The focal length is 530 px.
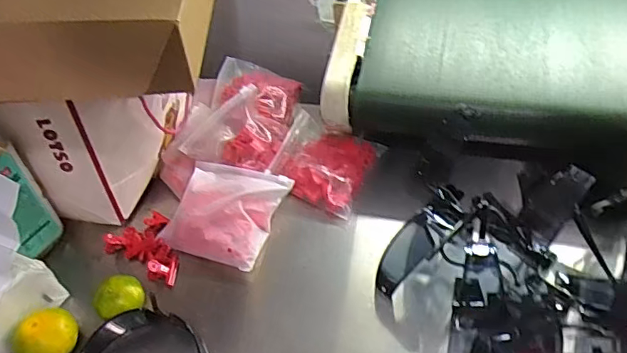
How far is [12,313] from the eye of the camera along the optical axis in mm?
576

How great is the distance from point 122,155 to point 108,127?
0.177 ft

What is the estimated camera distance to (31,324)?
0.563m

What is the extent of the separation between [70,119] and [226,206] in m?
0.210

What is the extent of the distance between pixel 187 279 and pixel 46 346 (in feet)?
0.540

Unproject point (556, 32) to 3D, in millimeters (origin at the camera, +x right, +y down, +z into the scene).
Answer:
(328, -195, 715)

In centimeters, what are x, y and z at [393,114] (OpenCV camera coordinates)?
(10.4, -8.0, 68.4)

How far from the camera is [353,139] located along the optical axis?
766mm

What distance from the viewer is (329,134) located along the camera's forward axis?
2.519 ft

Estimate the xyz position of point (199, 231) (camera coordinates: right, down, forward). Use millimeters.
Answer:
(-142, 69, 661)

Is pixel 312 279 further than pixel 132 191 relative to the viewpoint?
No

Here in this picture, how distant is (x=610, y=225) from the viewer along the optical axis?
63.8 cm

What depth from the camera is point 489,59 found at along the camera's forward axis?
0.706 meters

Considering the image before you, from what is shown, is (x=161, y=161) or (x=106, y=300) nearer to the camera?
(x=106, y=300)

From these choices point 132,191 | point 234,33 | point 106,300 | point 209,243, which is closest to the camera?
point 106,300

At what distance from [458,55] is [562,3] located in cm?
17.8

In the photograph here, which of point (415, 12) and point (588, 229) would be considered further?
point (415, 12)

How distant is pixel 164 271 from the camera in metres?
0.652

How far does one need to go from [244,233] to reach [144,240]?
0.135 metres

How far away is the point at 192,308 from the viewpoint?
616 mm

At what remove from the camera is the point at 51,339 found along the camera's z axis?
56.1 centimetres

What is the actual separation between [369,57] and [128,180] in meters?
0.368

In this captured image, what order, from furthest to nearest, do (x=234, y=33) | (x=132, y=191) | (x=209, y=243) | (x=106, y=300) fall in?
(x=234, y=33), (x=132, y=191), (x=209, y=243), (x=106, y=300)
